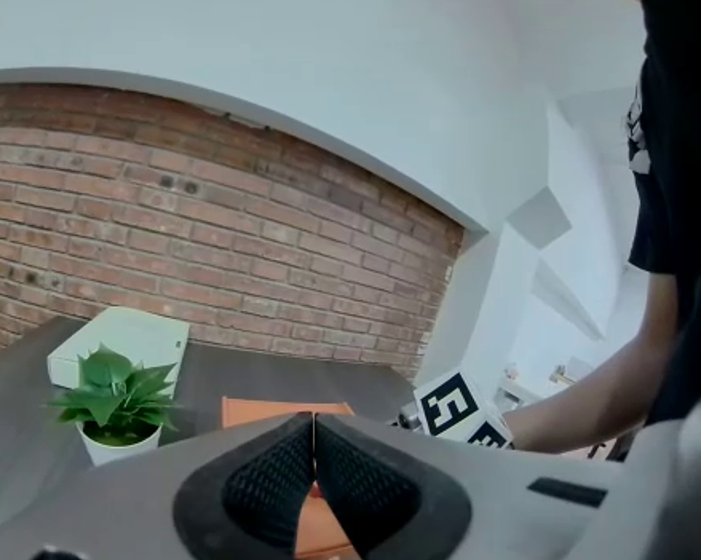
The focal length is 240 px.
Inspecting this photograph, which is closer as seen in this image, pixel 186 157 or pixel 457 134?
pixel 186 157

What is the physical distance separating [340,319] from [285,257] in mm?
309

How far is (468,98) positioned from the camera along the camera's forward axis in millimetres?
815

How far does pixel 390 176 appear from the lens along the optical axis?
2.545ft

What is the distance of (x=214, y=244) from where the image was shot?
62.8 centimetres

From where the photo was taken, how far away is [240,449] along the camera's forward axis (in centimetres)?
6.1

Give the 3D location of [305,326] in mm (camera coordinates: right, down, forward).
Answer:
(-153, 160, 809)

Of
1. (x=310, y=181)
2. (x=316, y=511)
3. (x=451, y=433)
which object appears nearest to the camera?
(x=451, y=433)

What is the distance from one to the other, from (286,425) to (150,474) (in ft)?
0.173

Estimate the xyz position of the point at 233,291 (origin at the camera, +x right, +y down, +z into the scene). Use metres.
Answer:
(-0.351, 0.031, 0.675)

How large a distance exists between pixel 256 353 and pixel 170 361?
340 millimetres

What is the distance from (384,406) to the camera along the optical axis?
0.654 m

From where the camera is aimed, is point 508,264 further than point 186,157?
Yes

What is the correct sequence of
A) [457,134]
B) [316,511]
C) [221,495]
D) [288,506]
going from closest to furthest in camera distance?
1. [221,495]
2. [288,506]
3. [316,511]
4. [457,134]

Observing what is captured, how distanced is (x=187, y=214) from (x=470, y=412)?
0.748 meters

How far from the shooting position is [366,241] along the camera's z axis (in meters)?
0.873

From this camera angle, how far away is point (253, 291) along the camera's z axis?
27.72 inches

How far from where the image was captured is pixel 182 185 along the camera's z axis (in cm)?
55.8

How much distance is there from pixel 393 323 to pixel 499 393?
1220 mm

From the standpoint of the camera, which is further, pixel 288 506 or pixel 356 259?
pixel 356 259

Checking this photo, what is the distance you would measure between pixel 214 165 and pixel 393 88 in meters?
0.595

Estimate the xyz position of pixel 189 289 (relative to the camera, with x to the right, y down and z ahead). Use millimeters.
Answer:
(-468, 23, 609)

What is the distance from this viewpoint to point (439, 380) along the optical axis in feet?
0.791
